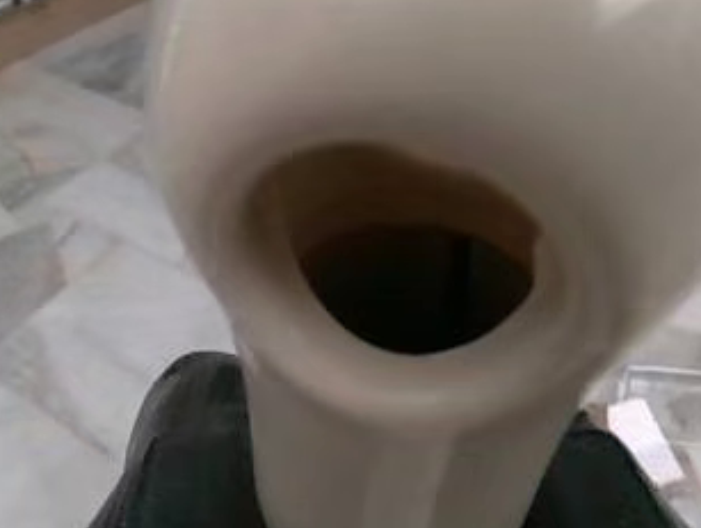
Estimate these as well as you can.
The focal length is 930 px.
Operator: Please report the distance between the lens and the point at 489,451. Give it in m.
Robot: ~0.062 metres
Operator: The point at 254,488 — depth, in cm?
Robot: ~7.1 centimetres
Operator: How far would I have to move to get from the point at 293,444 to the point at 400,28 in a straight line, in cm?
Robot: ~2.7 centimetres
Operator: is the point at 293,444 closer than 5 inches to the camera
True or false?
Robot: true
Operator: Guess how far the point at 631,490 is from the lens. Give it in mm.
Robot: ~76 millimetres
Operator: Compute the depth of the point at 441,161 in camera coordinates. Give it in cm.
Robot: ~6.3 centimetres
